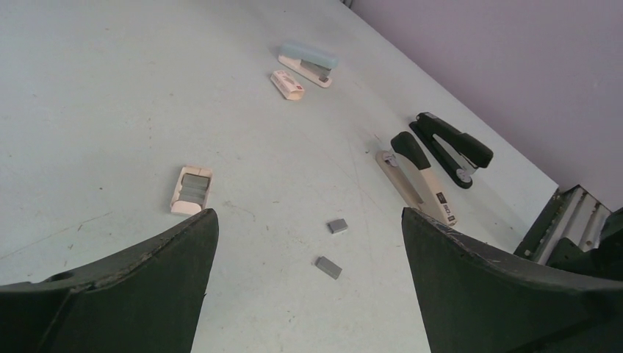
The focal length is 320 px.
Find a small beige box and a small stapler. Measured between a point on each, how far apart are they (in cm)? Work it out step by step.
Small beige box: at (291, 88), depth ≈ 49.6 cm
Small stapler: at (459, 152), depth ≈ 51.4 cm
Gap across the image ≈ 29.1 cm
Depth gap = 51.4 - 49.6 = 1.8 cm
Total distance = sqrt(gap across the image^2 + depth gap^2) = sqrt(29.1^2 + 1.8^2) = 29.2 cm
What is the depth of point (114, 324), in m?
0.071
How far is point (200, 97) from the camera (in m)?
0.444
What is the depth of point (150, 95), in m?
0.415
